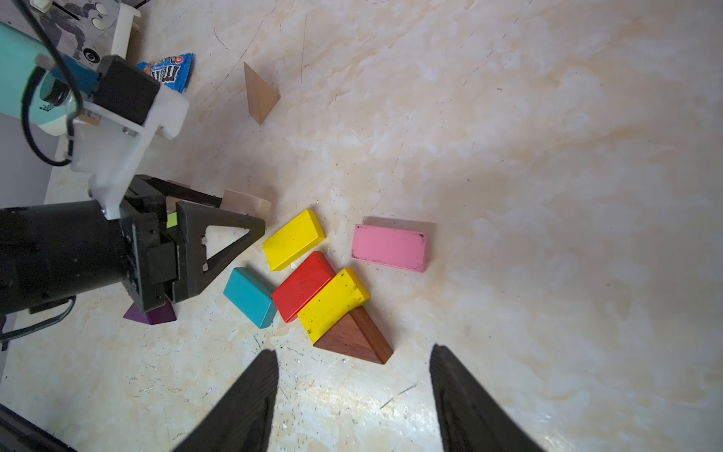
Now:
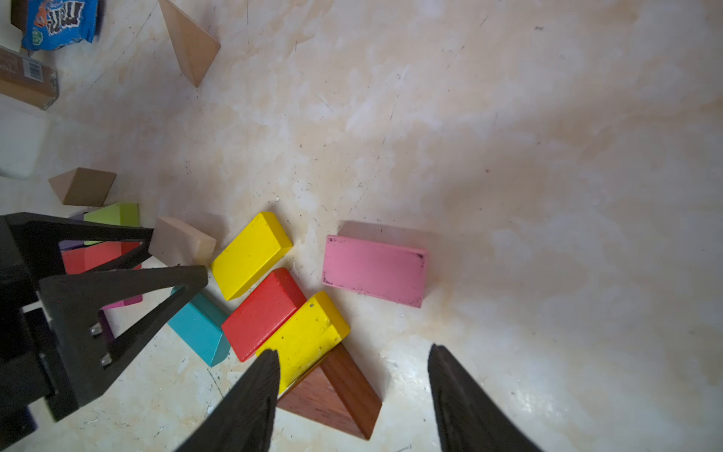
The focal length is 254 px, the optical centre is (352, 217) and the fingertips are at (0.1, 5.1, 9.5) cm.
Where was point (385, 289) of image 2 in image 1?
[397, 259]
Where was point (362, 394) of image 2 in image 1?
[379, 339]
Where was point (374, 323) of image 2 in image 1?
[388, 291]
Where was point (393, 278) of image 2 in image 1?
[402, 252]
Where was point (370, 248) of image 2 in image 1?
[386, 232]
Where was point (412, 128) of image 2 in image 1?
[416, 152]
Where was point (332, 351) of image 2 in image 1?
[357, 308]
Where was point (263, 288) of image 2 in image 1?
[304, 266]
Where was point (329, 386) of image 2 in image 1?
[355, 327]
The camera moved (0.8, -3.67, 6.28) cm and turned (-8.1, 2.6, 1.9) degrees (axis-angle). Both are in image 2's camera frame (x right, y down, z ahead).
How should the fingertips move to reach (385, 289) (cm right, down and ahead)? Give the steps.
In image 1: (397, 259)
Lens distortion: small
Without the rotation = (397, 259) rotated by (8.1, -2.6, -1.9) degrees = (385, 221)
Shift in y = 221 - 289 = -68 px
Pixels from centre = 221 - 217 = 4 px
Depth = (focal length * move down - pixels from centre * move ahead) / shift = (254 * (-3.67) - 4 * 6.28) / (-68) = (-932.18 - 25.12) / (-68) = -957.3 / (-68) = 14.1 cm
Right of the camera: about 1.8 cm
Down from the camera: about 3.7 cm
Offset = (right, down, depth) - fingertips = (1.8, 3.7, 14.1) - (0.1, 5.1, 9.5) = (1.7, -1.4, 4.6) cm
Is that point where the fingertips would close? no
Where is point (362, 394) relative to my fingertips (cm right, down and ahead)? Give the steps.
In image 1: (379, 339)
Lens distortion: small
Without the rotation = (379, 339) rotated by (8.1, -2.6, -1.9) degrees = (369, 296)
Shift in y = 296 - 394 = -98 px
Pixels from centre = 296 - 217 = 79 px
Depth = (focal length * move down - pixels from centre * move ahead) / shift = (254 * (-3.67) - 79 * 6.28) / (-98) = (-932.18 - 496.12) / (-98) = -1428.3 / (-98) = 14.6 cm
Right of the camera: about 0.6 cm
Down from the camera: about 9.5 cm
Offset = (right, down, depth) - fingertips = (0.6, 9.5, 14.6) - (0.1, 5.1, 9.5) = (0.5, 4.4, 5.1) cm
Is that point where the fingertips would close? no
